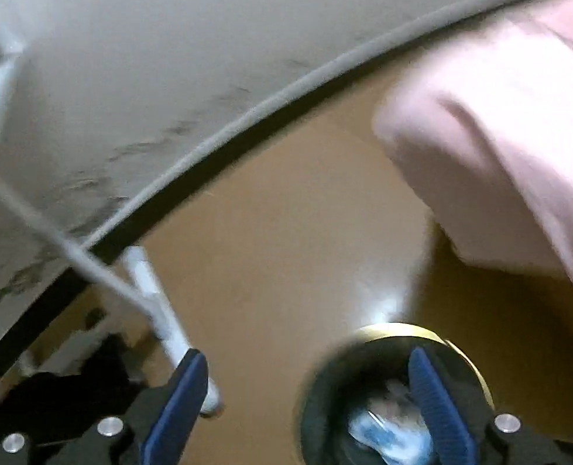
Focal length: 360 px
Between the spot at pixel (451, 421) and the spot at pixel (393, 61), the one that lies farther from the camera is the spot at pixel (393, 61).
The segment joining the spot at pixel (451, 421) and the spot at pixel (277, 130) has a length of 41.7 inches.
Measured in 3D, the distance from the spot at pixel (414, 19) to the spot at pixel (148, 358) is 53.2 inches.
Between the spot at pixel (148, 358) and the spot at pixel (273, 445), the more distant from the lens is the spot at pixel (148, 358).
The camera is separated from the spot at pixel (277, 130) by 42.1 inches.
